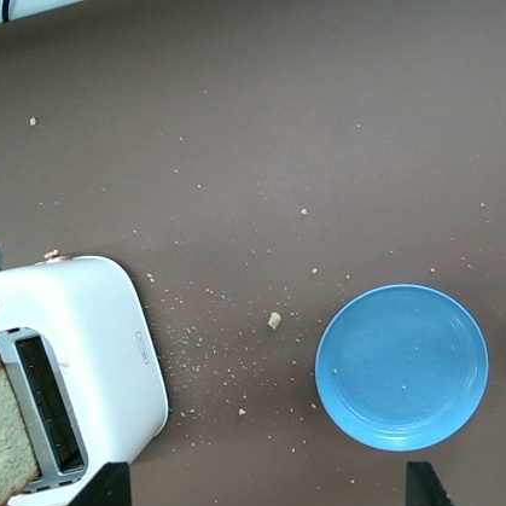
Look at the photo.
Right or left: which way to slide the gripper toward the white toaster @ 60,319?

left

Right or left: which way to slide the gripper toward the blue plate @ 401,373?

right

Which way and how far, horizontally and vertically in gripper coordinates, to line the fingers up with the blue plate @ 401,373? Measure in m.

right: 0.130, down: 0.065

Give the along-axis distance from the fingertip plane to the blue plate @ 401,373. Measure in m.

0.385

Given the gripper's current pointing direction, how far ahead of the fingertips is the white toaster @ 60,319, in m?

0.240

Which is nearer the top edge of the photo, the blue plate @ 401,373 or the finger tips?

the blue plate @ 401,373

